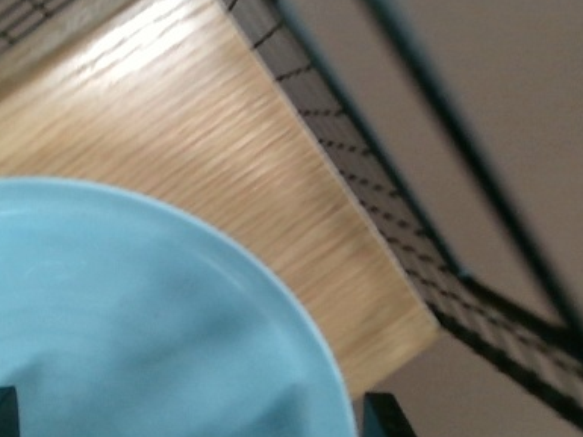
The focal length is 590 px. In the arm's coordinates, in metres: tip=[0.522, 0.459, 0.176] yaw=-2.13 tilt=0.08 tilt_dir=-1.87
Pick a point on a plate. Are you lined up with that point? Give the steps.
Plate: at (187, 419)
Where the gripper would land: (196, 393)
Error right in the picture ≈ -0.003 m
Error up in the picture ≈ -0.009 m
Picture right, in the arm's axes = (cos(yaw), sin(yaw)) = (cos(-2.13), sin(-2.13)) = (-0.531, -0.848)
Picture up, in the arm's axes = (-sin(yaw), cos(yaw)) = (0.848, -0.531)
Move = error right * picture right + error up * picture up = -0.003 * (-0.531, -0.848) + (-0.009) * (0.848, -0.531) = (-0.006, 0.007) m
Goal = tip + move = (0.522, 0.459) + (-0.006, 0.007) = (0.516, 0.466) m
Distance to move = sqrt((-0.006)^2 + 0.007^2) = 0.009 m
Lined up (within 0.02 m)? 0.009 < 0.02, so yes
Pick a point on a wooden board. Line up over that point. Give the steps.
Wooden board: at (138, 91)
Where the gripper would land: (196, 393)
Error right in the picture ≈ -0.015 m
Error up in the picture ≈ 0.088 m
Picture right, in the arm's axes = (cos(yaw), sin(yaw)) = (cos(-2.13), sin(-2.13)) = (-0.531, -0.848)
Picture up, in the arm's axes = (-sin(yaw), cos(yaw)) = (0.848, -0.531)
Move = error right * picture right + error up * picture up = -0.015 * (-0.531, -0.848) + 0.088 * (0.848, -0.531) = (0.083, -0.034) m
Goal = tip + move = (0.522, 0.459) + (0.083, -0.034) = (0.605, 0.425) m
Distance to move = sqrt(0.083^2 + (-0.034)^2) = 0.090 m
Lined up to begin with (within 0.02 m)? 0.090 >= 0.02, so no
